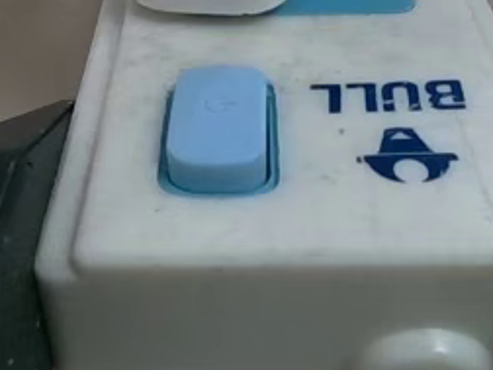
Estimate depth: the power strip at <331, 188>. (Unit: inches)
Approximately 3.2 in

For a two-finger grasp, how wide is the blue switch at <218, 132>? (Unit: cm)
Approximately 1.2 cm

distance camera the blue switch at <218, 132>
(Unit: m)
Approximately 0.084 m

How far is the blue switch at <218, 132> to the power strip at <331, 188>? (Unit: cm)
Approximately 1.4 cm

